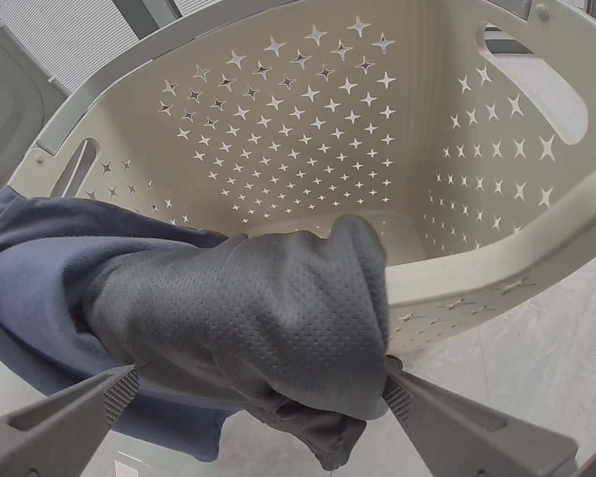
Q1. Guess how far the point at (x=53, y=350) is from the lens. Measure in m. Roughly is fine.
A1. Its depth is about 0.07 m.

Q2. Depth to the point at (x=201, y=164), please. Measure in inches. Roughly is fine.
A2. 13 in or so.

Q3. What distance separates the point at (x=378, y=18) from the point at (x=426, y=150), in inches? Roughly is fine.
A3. Around 6 in, point to point.

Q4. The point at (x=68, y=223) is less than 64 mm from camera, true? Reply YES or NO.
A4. NO.

